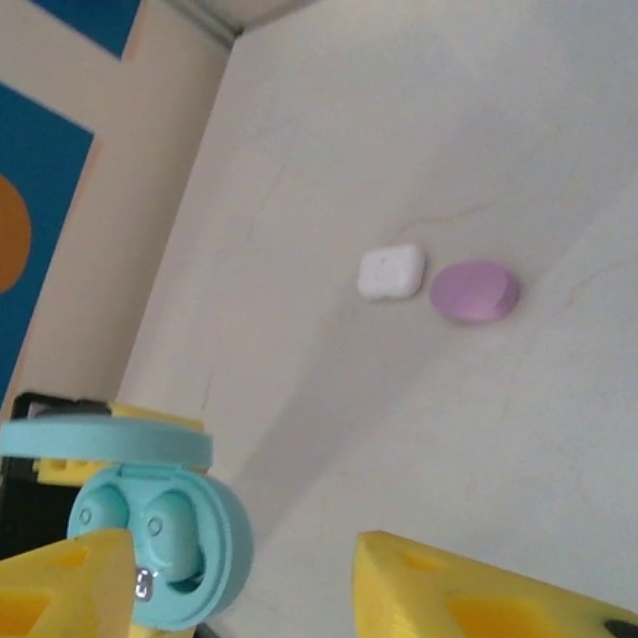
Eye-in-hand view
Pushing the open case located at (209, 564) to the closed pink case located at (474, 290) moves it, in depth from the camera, farther
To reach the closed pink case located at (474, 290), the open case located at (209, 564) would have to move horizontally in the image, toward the right.
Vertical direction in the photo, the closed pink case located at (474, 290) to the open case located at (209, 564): down.
